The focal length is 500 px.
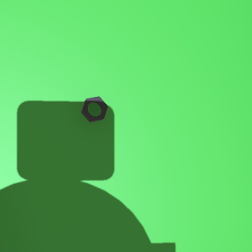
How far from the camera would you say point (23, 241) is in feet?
0.669

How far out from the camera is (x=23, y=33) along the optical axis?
213 millimetres

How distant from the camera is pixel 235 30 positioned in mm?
233

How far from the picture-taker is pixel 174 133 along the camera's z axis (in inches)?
8.74

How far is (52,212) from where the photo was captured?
0.681ft
